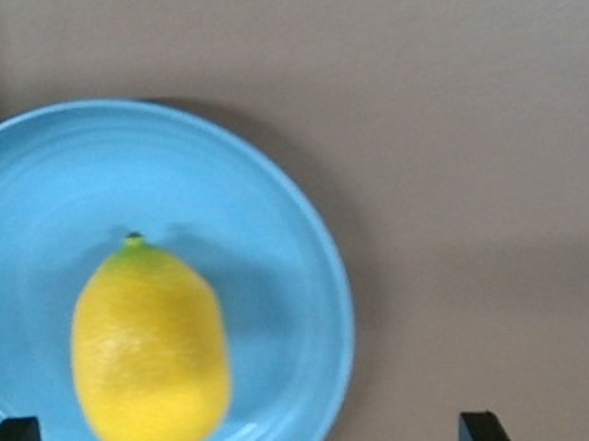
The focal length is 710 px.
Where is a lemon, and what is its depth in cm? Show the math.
Pixel: (150, 354)
Opposite edges: (72, 356), (225, 339)
Size in pixels = √((225 − 72)² + (356 − 339)²) = 154 px
True size ≈ 6.0 cm
Distance = focal length × true size / size in pixels = 710 × 6.0 / 154 = 27.7 cm
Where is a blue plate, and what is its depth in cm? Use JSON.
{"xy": [8, 235], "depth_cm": 30.7}
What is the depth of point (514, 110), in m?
0.300
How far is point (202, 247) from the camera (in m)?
0.305
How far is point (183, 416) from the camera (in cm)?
27.5
